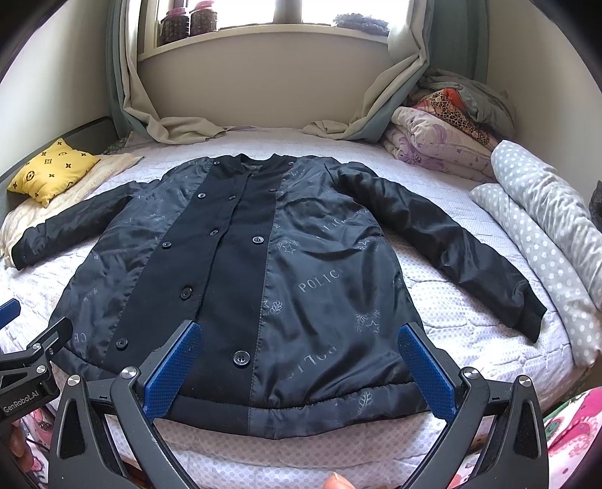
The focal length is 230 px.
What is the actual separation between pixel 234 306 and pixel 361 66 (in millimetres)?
1146

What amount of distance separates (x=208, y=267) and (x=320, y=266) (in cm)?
13.7

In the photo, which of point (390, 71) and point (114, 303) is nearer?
point (114, 303)

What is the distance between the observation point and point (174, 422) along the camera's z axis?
0.144m

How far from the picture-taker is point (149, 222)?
1.134 feet

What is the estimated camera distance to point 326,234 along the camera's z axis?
309mm

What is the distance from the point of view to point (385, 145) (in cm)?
84.6

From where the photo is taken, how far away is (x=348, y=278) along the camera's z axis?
249 millimetres

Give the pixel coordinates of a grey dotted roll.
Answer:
(542, 226)

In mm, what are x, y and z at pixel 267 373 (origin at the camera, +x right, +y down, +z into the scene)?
(-25, 97, 176)

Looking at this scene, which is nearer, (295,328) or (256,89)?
(295,328)

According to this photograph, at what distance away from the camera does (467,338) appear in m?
0.212

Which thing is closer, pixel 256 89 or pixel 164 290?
pixel 164 290

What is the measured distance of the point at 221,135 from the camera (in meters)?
0.909

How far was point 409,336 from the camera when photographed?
0.102 metres

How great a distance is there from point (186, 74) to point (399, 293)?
1.283 meters

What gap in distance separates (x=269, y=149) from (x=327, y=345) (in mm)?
724

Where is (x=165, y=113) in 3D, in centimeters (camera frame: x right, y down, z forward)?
(-69.3, -75.6, 90.2)
